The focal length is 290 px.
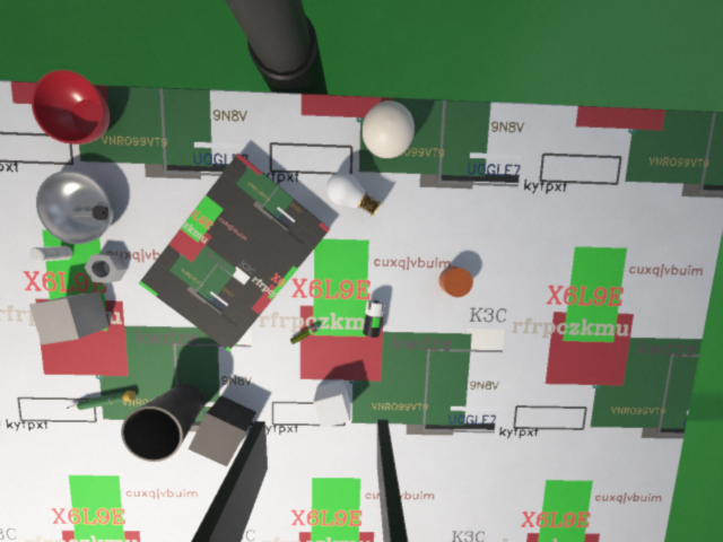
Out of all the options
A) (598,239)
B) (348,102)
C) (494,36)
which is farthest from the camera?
(494,36)

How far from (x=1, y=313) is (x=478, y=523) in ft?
2.68

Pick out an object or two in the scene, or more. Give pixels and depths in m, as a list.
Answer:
- bulb (350, 193): 0.383 m
- battery (373, 318): 0.420 m
- ball (388, 129): 0.350 m
- cylinder (455, 281): 0.416 m
- book (234, 253): 0.409 m
- cube (332, 403): 0.417 m

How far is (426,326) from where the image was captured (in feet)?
1.48

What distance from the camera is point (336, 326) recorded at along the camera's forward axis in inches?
17.61

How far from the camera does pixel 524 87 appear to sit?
3.801 ft

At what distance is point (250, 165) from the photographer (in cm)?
39.4

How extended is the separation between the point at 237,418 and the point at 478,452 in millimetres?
384

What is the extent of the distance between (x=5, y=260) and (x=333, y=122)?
20.19 inches

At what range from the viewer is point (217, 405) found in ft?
1.42

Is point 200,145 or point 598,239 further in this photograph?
point 598,239

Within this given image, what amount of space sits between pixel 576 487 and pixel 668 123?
58.2cm

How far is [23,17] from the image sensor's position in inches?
42.91

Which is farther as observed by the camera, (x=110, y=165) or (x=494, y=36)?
(x=494, y=36)

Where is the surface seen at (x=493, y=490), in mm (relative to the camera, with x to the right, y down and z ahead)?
(219, 366, 489)

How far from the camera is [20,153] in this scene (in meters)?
0.41

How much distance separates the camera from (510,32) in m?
1.13

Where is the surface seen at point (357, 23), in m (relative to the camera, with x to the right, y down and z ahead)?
(-0.015, -0.941, 1.116)
